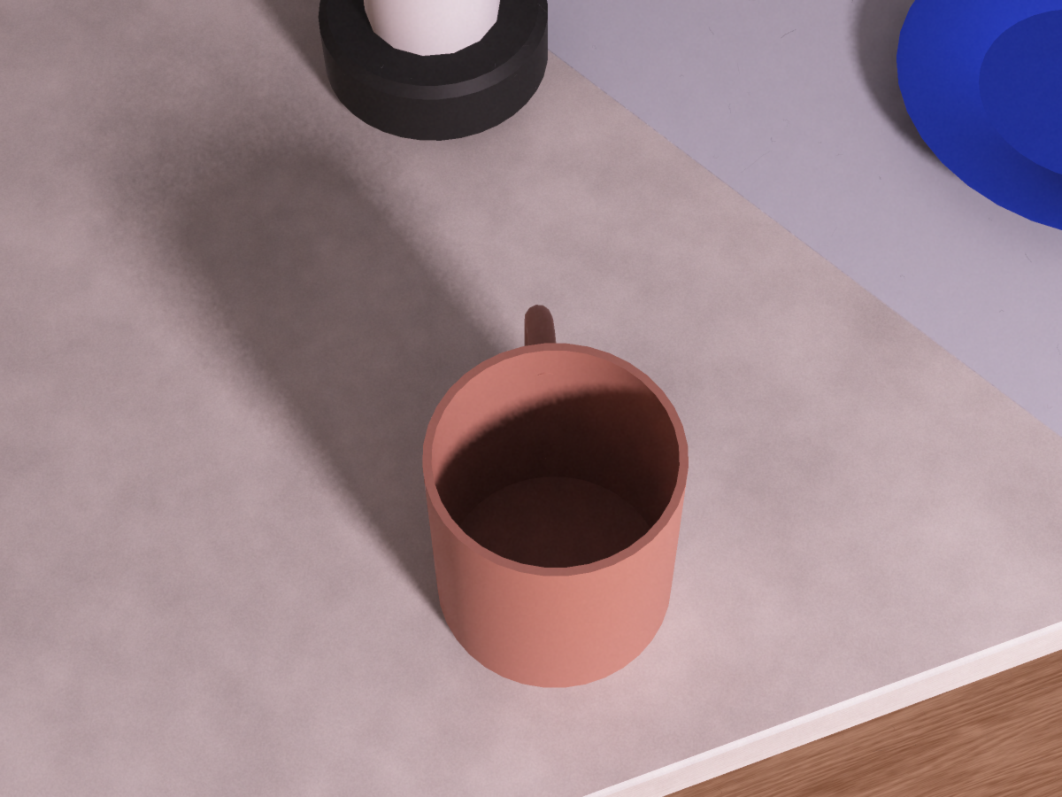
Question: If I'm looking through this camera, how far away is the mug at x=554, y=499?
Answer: 685 millimeters.

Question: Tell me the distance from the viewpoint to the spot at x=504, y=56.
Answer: 757 millimeters.

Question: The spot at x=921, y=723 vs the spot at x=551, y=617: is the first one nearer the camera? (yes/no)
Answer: No.

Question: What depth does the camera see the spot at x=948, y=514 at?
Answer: 685 millimeters.

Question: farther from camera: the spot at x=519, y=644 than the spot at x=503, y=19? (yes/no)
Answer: No.

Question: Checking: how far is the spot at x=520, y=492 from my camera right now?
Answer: 687 millimeters.

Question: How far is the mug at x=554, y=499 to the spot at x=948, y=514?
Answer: 150 millimeters.

